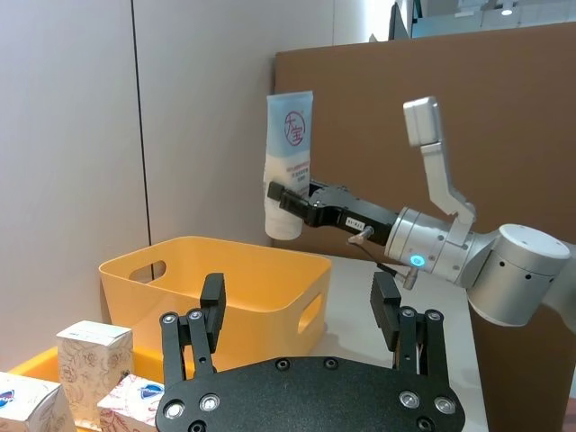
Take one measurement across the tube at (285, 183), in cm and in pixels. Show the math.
Real span ≈ 17.4 cm
Edges: (284, 240), (289, 94)
Apparent span = √((289 - 284)² + (240 - 94)²) = 146 px
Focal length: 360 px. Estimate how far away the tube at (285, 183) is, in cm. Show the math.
Distance from the camera = focal length · real span / apparent span = 360 · 17.4 / 146 = 42.9 cm
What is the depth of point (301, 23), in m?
1.04
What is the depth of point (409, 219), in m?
0.36
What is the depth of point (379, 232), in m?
0.37
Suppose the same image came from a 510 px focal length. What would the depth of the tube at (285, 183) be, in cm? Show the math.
Distance from the camera = focal length · real span / apparent span = 510 · 17.4 / 146 = 60.8 cm
